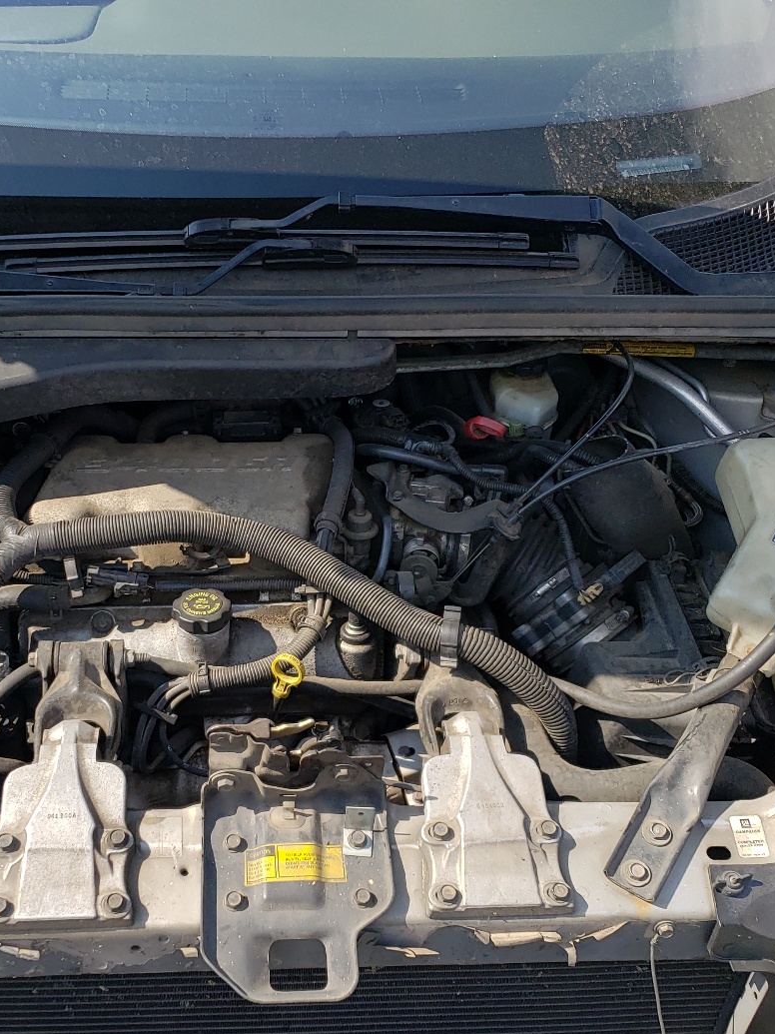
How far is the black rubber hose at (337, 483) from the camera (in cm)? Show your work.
Edges: (339, 417), (330, 551)
Real size ≈ 13.4 cm
Size in the image = √((339 - 330)² + (551 - 417)²) = 134 px
Focal length ≈ 1200 px
Depth = focal length · real size / size in the image = 1200 · 13.4 / 134 = 120.0 cm
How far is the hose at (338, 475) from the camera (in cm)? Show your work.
Edges: (339, 417), (331, 552)
Real size ≈ 13.5 cm
Size in the image = √((339 - 331)² + (552 - 417)²) = 135 px
Depth = focal length · real size / size in the image = 1200 · 13.5 / 135 = 120.0 cm
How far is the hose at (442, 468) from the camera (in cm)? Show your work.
Edges: (359, 445), (521, 491)
Real size ≈ 16.7 cm
Size in the image = √((521 - 359)² + (491 - 445)²) = 168 px
Depth = focal length · real size / size in the image = 1200 · 16.7 / 168 = 119.3 cm
